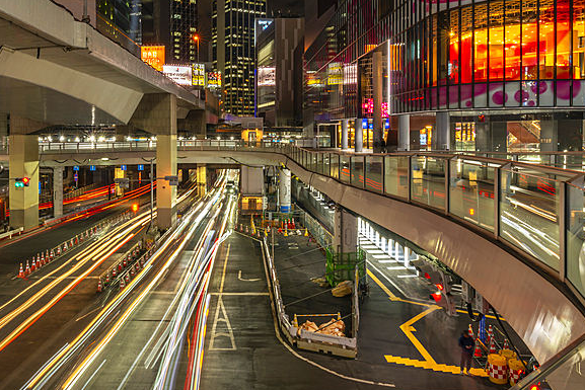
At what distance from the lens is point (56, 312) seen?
2081 centimetres

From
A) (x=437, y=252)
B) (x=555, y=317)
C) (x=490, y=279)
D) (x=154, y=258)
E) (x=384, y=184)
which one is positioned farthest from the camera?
(x=154, y=258)

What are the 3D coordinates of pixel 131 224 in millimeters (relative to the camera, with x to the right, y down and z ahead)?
(-14337, 2562, 43804)

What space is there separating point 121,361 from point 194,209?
4003 cm

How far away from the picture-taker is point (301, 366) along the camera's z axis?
690 inches

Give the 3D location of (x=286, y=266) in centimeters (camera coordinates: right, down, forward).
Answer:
(-53, 434, 3200)

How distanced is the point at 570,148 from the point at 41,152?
42309 millimetres

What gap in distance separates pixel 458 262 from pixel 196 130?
70.7 metres

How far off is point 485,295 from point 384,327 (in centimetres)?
1375

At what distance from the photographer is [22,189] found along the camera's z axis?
127 ft

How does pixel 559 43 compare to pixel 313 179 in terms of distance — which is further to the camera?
pixel 559 43

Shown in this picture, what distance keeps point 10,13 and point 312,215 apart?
37702mm

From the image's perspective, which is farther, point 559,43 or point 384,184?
point 559,43

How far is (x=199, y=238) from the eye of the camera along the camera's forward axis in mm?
38334

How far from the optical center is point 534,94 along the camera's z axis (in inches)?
1298

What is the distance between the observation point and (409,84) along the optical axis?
4183cm

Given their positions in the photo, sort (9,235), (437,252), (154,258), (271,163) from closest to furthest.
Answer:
(437,252)
(154,258)
(9,235)
(271,163)

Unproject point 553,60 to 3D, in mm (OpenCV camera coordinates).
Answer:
(15636, -8336, 32485)

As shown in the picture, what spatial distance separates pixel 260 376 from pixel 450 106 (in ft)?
84.9

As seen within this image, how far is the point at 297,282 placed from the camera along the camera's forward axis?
93.9 ft

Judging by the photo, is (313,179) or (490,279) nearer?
(490,279)

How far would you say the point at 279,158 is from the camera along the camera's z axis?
4675cm

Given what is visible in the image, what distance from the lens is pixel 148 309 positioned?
2170 centimetres
